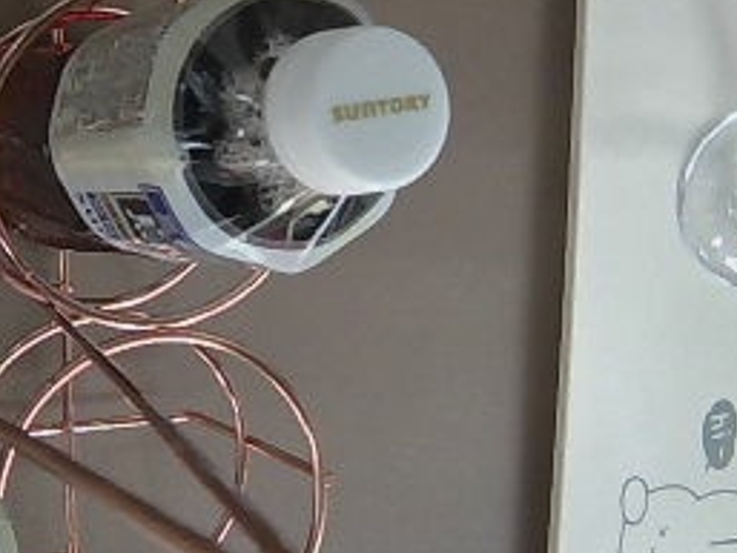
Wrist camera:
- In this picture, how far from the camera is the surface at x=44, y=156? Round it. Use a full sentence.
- The depth of the surface at x=44, y=156 is 13 in.
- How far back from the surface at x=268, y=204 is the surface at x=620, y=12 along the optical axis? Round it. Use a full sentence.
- The surface at x=620, y=12 is more remote from the camera than the surface at x=268, y=204 by 10 in.
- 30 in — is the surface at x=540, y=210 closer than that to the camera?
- yes
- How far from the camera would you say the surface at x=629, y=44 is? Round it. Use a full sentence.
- The surface at x=629, y=44 appears at a camera distance of 20 in.
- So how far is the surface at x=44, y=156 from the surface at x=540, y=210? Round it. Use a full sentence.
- The actual distance between the surface at x=44, y=156 and the surface at x=540, y=210 is close to 9 in.
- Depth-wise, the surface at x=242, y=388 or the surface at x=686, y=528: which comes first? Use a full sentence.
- Measured from the camera, the closer of the surface at x=242, y=388 and the surface at x=686, y=528 is the surface at x=242, y=388.
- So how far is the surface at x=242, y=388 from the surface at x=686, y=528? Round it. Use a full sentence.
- The surface at x=242, y=388 and the surface at x=686, y=528 are 8 in apart.
